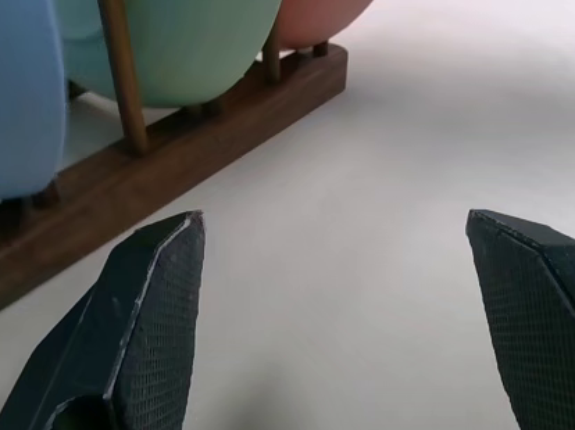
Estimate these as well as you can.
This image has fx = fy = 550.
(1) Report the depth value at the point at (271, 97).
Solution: About 23.4cm.
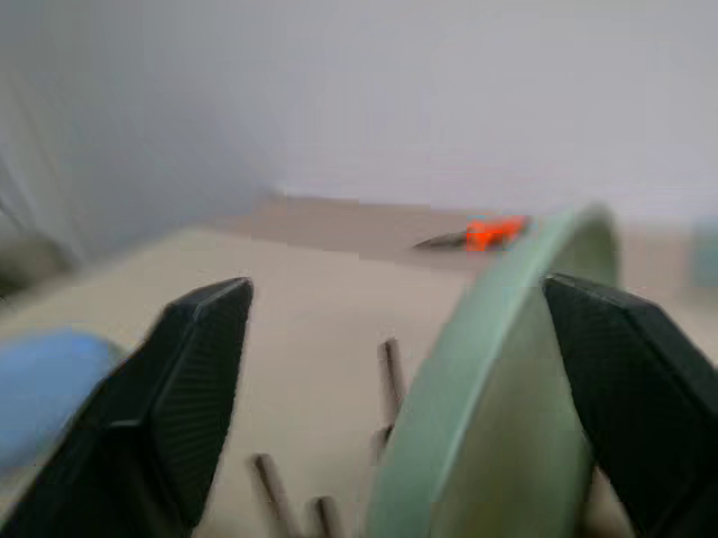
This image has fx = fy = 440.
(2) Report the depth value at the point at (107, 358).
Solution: About 43.5cm.
